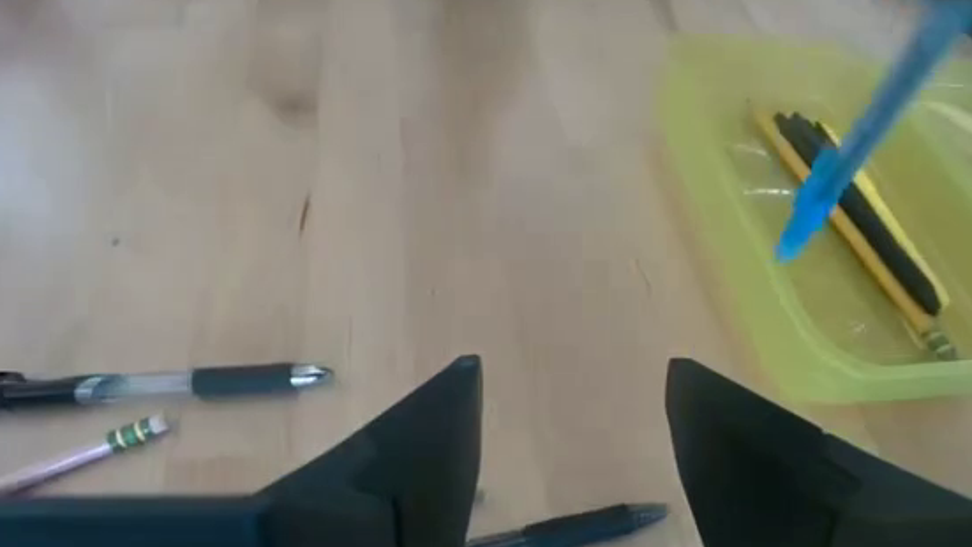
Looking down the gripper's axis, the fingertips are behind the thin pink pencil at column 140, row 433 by 8 cm.
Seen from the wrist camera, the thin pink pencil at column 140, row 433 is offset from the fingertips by 16 cm left.
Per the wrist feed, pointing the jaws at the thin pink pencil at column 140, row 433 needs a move down.
